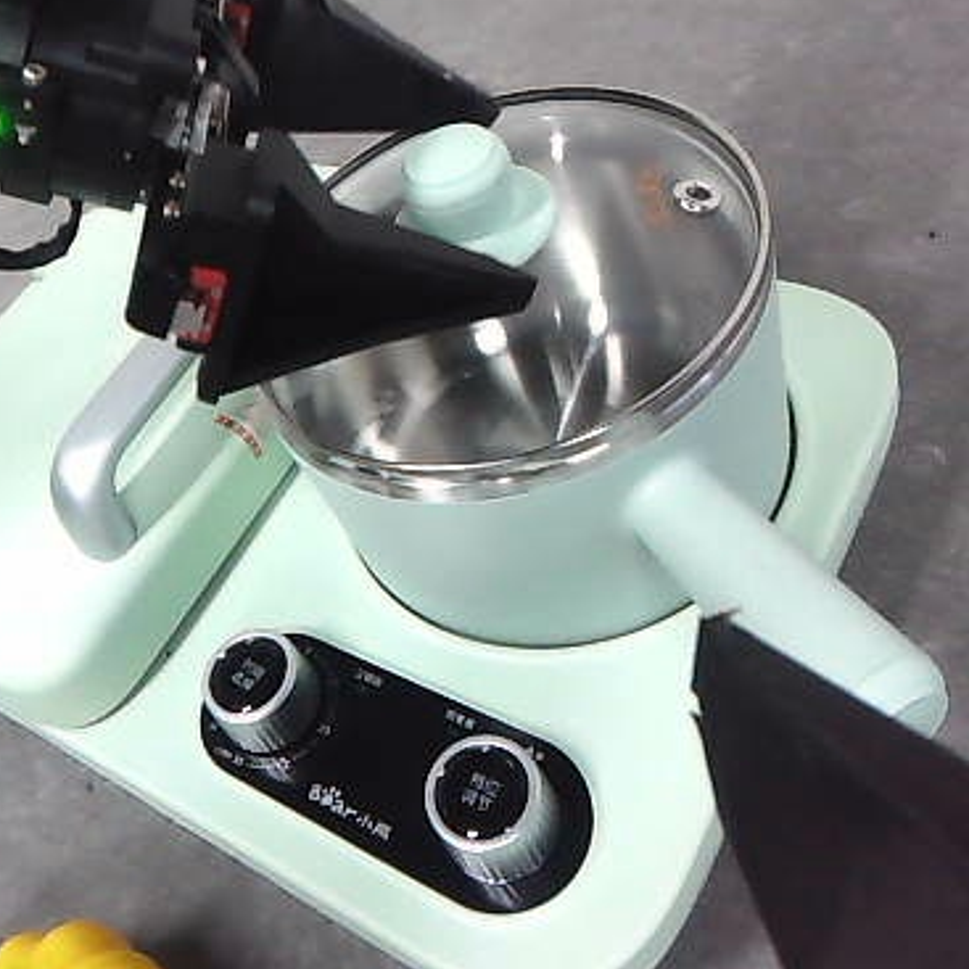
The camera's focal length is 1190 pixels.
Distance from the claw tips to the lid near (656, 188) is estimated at 0.262 meters.
